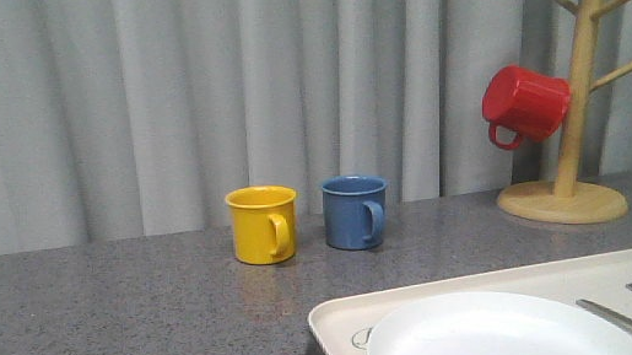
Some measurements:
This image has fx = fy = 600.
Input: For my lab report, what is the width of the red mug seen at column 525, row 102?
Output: 9.1 cm wide.
